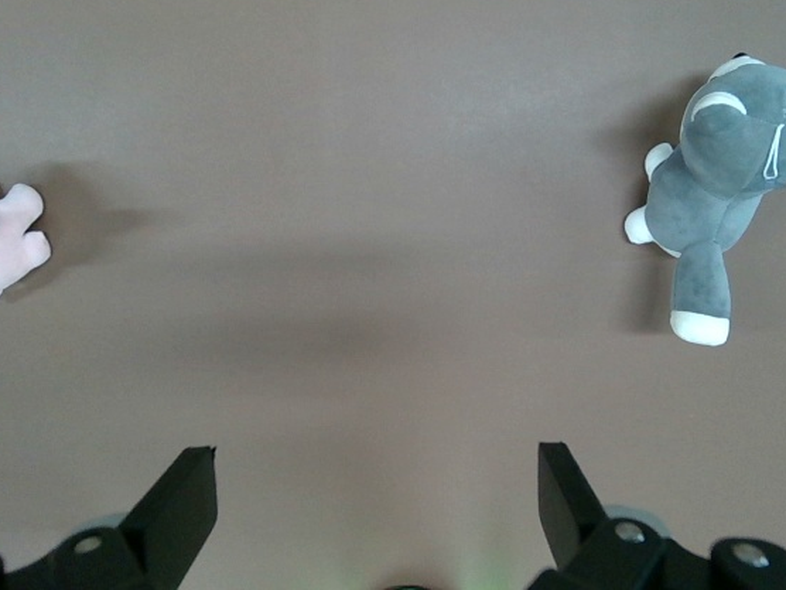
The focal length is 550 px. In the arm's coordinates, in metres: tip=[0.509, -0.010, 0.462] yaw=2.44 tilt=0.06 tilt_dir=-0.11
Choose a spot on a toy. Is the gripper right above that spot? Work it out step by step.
Toy: at (757, 126)
Where the gripper would land: (418, 244)
Error right in the picture: about 0.288 m
Error up in the picture: about 0.116 m
Picture right, in the arm's axes = (cos(yaw), sin(yaw)) = (cos(2.44), sin(2.44)) = (-0.764, 0.645)
Picture up, in the arm's axes = (-sin(yaw), cos(yaw)) = (-0.645, -0.764)
Move = error right * picture right + error up * picture up = 0.288 * (-0.764, 0.645) + 0.116 * (-0.645, -0.764) = (-0.295, 0.097) m
New position = tip + move = (0.509, -0.010) + (-0.295, 0.097) = (0.214, 0.087) m
Distance to move = sqrt((-0.295)^2 + 0.097^2) = 0.311 m
Lined up (within 0.02 m)? 0.311 >= 0.02, so no
